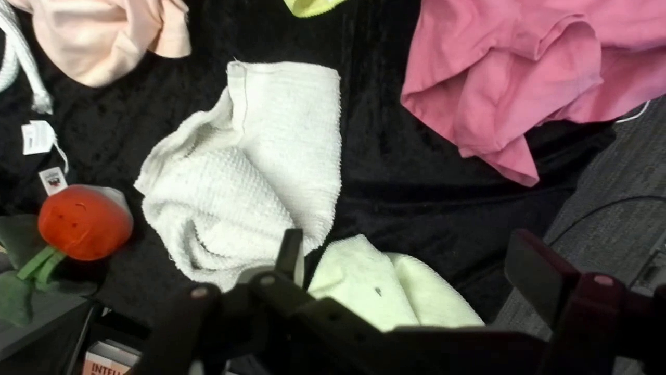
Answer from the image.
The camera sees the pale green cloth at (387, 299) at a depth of 34.2 cm.
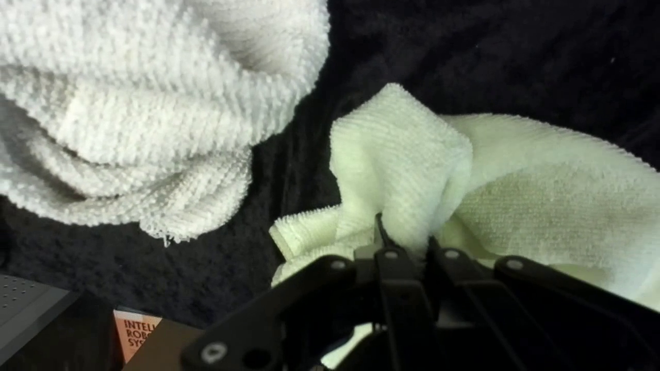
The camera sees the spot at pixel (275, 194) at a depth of 21.6 cm.
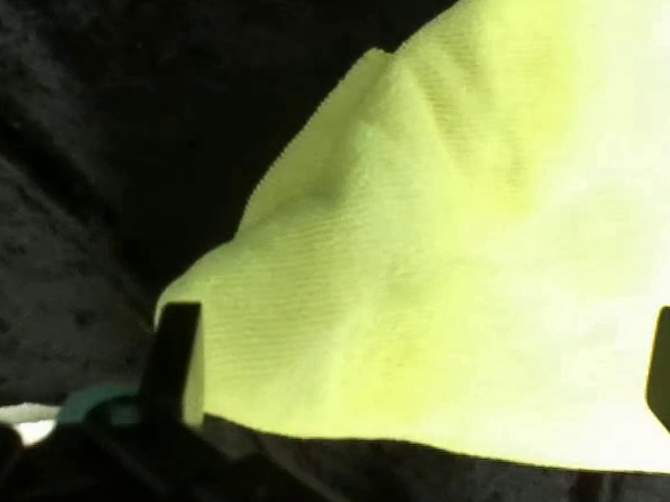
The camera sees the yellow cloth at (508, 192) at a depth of 23.5 cm.
